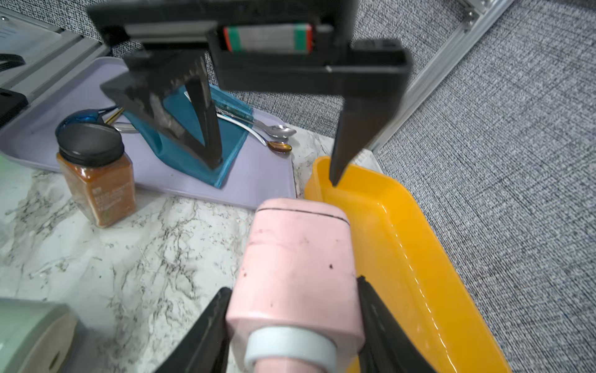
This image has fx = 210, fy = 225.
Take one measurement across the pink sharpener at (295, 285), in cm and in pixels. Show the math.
Actual span: about 4.8 cm
Opposite edges: (234, 285), (356, 285)
Span in the image = 356 - 234 = 122 px
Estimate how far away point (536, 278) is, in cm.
35.8
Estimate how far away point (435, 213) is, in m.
0.522
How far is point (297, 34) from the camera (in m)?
0.069
